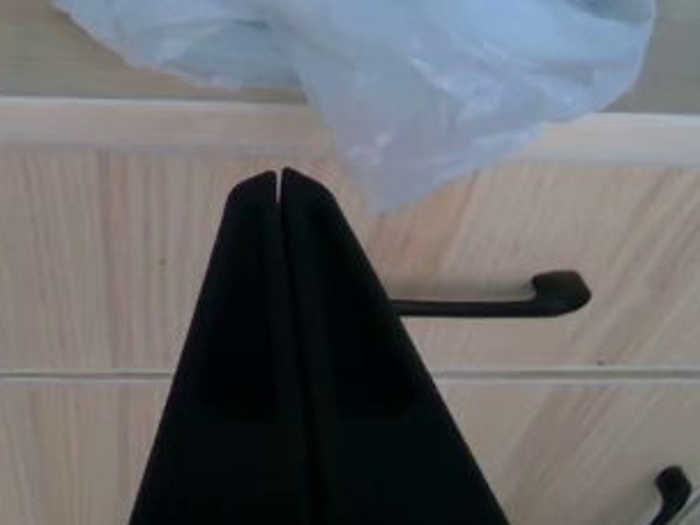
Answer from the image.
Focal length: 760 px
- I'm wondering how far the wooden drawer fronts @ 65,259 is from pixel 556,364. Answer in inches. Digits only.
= 9.9
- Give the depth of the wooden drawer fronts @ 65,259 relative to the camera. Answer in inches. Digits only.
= 11.7
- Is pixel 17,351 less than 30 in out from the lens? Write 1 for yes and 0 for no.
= 1
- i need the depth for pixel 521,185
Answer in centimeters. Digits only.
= 31.1
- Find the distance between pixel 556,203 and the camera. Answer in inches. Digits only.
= 12.7
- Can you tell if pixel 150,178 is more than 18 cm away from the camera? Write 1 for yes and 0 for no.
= 1
